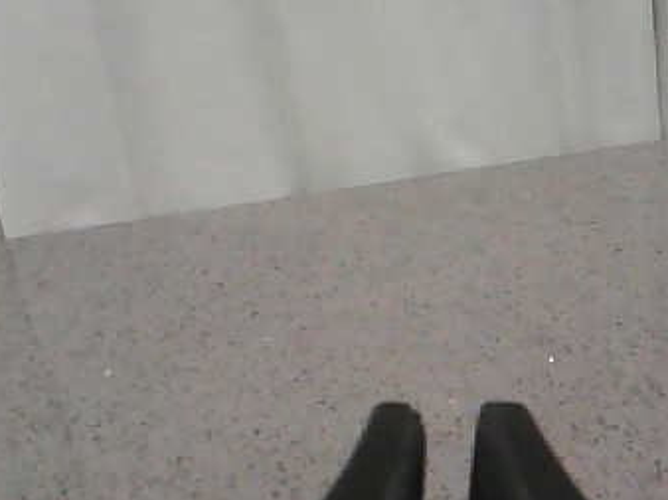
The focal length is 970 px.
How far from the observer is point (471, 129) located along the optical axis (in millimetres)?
637

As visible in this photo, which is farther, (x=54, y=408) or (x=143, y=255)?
(x=143, y=255)

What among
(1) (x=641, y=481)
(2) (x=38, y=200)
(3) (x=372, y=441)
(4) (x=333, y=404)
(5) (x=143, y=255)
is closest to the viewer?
(3) (x=372, y=441)

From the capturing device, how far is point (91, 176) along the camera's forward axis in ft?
2.071

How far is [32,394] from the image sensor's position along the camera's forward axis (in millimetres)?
470

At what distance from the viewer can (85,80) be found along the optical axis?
60.5cm

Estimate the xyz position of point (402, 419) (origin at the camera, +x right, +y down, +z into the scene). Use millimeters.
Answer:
(7, 18, 105)

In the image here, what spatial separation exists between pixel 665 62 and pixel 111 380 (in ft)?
1.331

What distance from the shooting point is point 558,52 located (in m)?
0.623

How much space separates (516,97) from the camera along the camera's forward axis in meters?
0.632

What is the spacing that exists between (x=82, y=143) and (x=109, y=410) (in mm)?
229

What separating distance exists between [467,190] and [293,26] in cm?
14.9

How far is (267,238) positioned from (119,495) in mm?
228

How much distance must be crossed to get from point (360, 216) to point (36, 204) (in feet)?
0.664

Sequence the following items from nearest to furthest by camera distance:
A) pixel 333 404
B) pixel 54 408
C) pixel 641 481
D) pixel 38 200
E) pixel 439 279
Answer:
pixel 641 481 → pixel 333 404 → pixel 54 408 → pixel 439 279 → pixel 38 200

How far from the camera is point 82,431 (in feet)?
1.428

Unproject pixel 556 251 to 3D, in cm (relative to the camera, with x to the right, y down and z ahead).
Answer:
(12.1, 0.1, 52.4)

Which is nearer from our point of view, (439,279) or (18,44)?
(439,279)

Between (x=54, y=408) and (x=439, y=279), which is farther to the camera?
(x=439, y=279)

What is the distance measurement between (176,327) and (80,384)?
0.057 m

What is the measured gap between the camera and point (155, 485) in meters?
0.393

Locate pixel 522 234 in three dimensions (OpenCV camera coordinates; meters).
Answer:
(0.108, -0.009, 0.550)

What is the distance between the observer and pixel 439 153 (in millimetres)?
640
